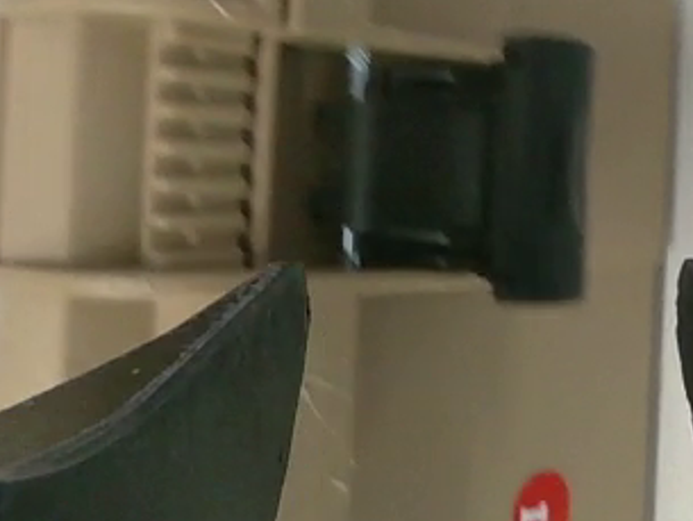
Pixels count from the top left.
Find a black latch and give the pixel. Return JSON.
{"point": [453, 167]}

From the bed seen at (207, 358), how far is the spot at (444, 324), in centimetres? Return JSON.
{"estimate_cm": null}

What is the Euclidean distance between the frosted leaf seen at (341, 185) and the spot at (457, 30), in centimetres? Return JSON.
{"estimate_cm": null}

From the camera's viewpoint, is the spot at (662, 340) closer in than the spot at (426, 62)? Return JSON.
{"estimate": false}

